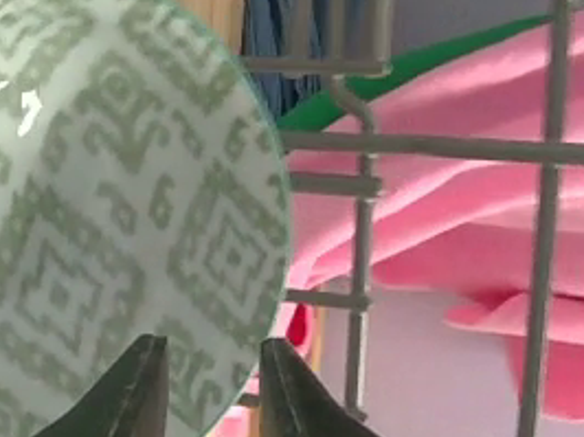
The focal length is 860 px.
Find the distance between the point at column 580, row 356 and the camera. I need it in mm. ~561 millimeters
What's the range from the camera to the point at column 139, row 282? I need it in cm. ~21.5 centimeters
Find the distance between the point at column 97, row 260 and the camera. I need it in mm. ~215 millimeters
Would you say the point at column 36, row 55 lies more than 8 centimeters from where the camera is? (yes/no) yes
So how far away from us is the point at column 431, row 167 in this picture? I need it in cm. ~36.2 centimeters
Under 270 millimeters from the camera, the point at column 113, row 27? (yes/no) yes
